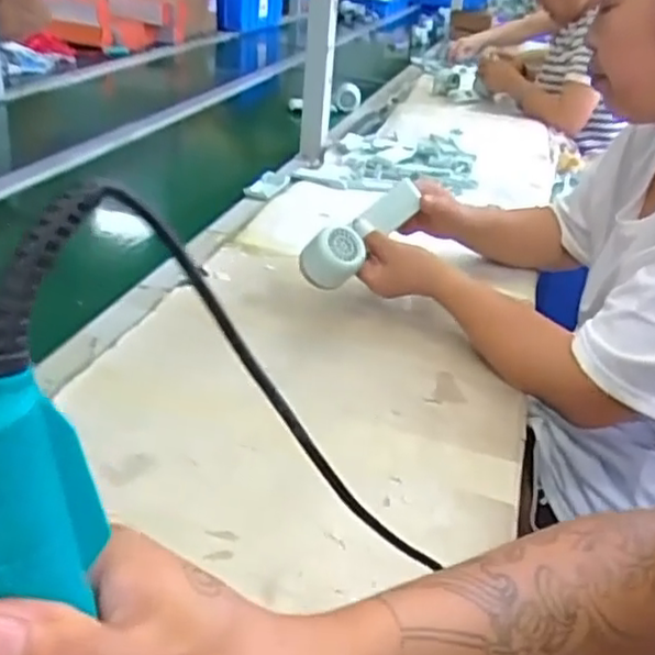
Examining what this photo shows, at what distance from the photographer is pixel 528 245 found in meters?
0.994

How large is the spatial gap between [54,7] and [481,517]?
244.6 centimetres

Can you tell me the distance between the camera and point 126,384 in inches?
26.71

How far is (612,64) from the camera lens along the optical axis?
74.4 cm

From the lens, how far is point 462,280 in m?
0.807

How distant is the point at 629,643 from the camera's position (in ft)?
1.154

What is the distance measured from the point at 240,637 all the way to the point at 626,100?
2.280 feet

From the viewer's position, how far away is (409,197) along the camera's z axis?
851 mm

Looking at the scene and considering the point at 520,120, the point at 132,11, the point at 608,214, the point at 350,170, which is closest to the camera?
the point at 608,214

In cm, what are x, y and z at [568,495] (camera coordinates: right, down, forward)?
(28.5, 19.8, 85.7)

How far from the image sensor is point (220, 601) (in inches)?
10.17

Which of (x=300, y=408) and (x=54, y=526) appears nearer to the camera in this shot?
(x=54, y=526)

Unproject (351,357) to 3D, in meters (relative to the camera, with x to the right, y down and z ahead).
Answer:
(0.025, 0.032, 0.760)

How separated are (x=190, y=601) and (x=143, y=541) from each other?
29mm

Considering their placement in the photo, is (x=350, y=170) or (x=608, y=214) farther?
(x=350, y=170)

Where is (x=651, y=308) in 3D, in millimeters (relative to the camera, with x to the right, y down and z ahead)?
(289, -17, 646)

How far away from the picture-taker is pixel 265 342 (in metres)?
0.793

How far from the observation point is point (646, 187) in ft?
2.760

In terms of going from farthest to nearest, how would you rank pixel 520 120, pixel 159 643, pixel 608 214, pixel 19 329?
pixel 520 120, pixel 608 214, pixel 159 643, pixel 19 329

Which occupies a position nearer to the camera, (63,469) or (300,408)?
(63,469)

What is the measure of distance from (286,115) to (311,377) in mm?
1219

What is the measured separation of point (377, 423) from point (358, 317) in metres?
0.203

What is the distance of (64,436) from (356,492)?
39.0cm
